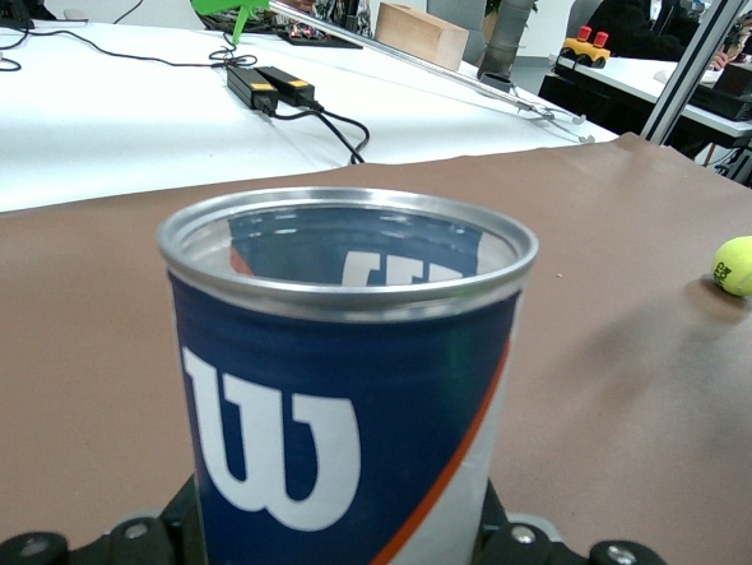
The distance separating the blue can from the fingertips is 9 centimeters.
